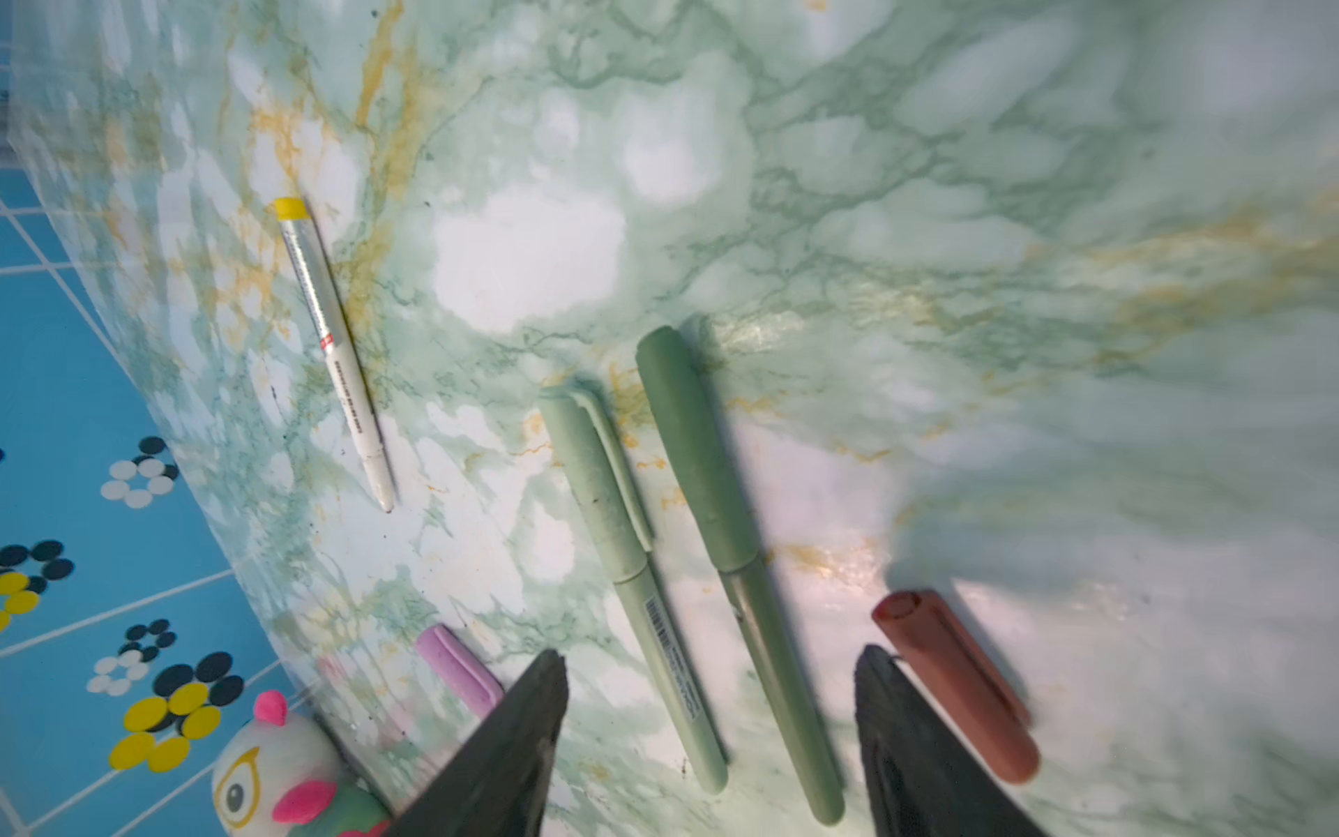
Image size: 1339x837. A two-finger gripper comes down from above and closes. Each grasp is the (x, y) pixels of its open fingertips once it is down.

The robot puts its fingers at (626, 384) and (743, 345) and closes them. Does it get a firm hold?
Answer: Yes

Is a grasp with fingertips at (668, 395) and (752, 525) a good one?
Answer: No

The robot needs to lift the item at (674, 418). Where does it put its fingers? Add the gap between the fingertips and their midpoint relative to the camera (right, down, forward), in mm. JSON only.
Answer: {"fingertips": [[683, 523], [794, 513]], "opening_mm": 34, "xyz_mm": [7, 28, 122]}

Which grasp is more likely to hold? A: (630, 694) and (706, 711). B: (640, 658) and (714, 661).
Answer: B

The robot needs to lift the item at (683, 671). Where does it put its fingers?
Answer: [[619, 613], [697, 605]]

